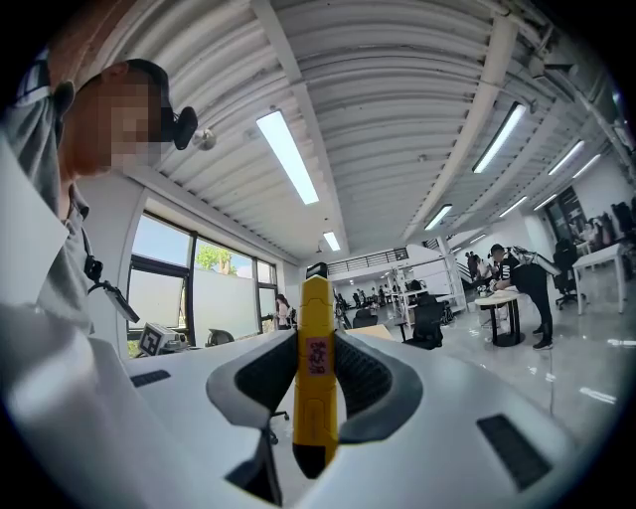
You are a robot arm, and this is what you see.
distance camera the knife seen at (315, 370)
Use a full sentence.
The knife seen at (315, 370) appears at a camera distance of 0.09m.
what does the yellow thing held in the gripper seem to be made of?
it looks like it's made of plastic.
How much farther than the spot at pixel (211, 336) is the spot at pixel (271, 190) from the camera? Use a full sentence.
How much farther the spot at pixel (271, 190) is than the spot at pixel (211, 336) from the camera: 0.96m.
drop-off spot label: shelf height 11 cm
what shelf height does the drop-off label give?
the label gives a shelf height of 11 cm.
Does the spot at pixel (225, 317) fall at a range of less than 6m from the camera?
Yes.
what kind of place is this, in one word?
office
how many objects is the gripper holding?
just one
